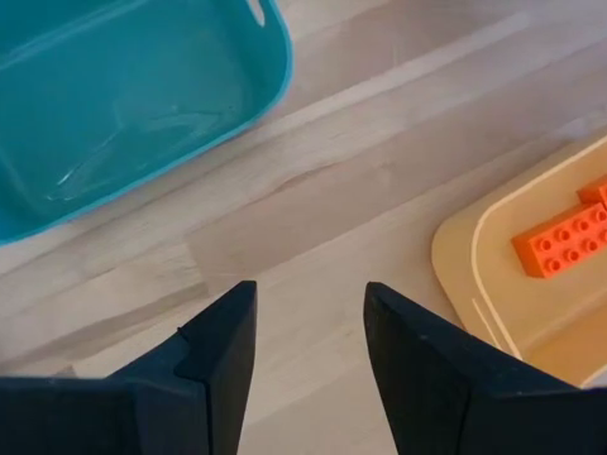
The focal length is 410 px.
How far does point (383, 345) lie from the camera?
90 mm

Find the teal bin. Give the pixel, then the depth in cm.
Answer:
(92,103), 27.7 cm

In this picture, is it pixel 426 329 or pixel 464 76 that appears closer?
pixel 426 329

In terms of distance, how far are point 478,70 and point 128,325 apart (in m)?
0.328

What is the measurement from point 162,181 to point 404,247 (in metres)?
0.185

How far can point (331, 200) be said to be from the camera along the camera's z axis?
0.308 meters

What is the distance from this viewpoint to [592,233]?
1.050ft

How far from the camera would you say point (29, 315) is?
0.269 metres

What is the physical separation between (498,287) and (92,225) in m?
0.305

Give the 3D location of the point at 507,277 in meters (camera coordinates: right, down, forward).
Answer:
(0.157, 0.039, 0.326)

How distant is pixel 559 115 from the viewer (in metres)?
0.342

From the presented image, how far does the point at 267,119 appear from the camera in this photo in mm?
301

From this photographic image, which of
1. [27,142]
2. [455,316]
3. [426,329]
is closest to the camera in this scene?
[426,329]

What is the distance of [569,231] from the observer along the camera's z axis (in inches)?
12.32

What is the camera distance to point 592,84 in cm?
34.8

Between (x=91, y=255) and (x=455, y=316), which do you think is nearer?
(x=91, y=255)

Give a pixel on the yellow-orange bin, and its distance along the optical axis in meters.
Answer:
[586, 311], 0.333 meters

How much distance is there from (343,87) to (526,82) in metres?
0.150

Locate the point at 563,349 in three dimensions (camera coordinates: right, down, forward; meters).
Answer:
(0.190, 0.090, 0.312)
